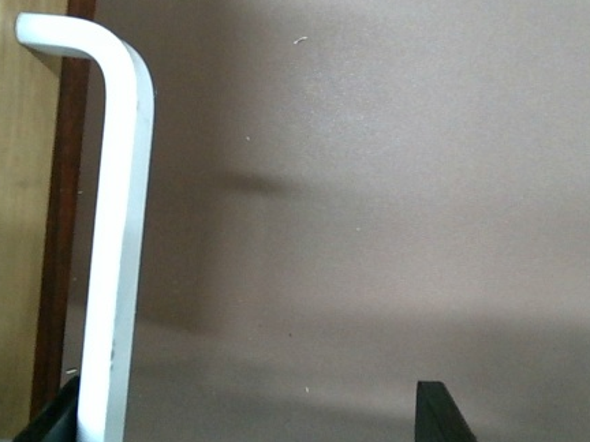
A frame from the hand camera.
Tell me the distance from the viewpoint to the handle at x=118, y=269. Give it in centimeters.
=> 12 cm.
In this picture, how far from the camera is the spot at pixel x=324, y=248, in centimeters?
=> 26 cm.
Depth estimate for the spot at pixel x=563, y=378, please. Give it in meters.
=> 0.25 m.
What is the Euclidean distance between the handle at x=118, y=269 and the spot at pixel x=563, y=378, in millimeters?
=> 214 mm.
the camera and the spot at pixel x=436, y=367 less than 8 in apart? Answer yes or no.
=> No.
